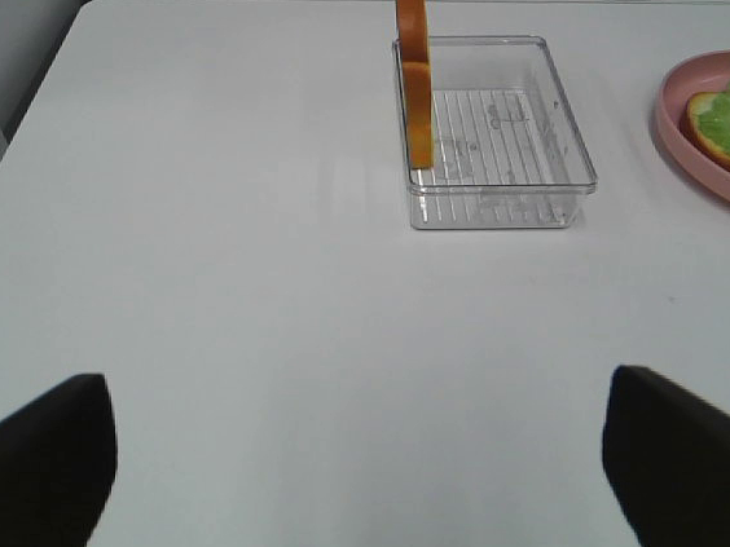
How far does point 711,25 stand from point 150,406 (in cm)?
64.9

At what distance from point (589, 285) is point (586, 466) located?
132 millimetres

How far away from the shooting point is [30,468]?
0.093 meters

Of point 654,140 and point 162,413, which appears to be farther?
point 654,140

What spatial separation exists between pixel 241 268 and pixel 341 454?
0.154m

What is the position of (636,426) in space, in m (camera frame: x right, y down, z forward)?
(0.046, 0.026, 0.111)

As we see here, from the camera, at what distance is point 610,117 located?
56.5cm

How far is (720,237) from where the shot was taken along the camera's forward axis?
0.477 metres

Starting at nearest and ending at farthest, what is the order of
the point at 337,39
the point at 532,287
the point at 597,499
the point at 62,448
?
the point at 62,448 < the point at 597,499 < the point at 532,287 < the point at 337,39

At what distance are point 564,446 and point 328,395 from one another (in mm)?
140

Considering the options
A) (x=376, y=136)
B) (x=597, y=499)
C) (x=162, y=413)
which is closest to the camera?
(x=597, y=499)

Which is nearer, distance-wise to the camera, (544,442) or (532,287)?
(544,442)

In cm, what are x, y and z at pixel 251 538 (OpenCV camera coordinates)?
(-5.9, 13.8, 34.0)

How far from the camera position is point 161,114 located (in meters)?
0.558

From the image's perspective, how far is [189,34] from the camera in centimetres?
63.8

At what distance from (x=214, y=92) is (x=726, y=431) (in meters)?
0.554

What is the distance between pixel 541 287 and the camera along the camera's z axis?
446mm

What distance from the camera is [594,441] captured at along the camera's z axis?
37.6cm

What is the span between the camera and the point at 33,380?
39.3 centimetres

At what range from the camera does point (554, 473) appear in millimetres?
364

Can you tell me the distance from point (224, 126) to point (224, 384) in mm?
252

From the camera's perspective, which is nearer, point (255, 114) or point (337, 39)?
point (255, 114)

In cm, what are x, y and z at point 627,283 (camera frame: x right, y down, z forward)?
(18.2, 0.7, 44.9)
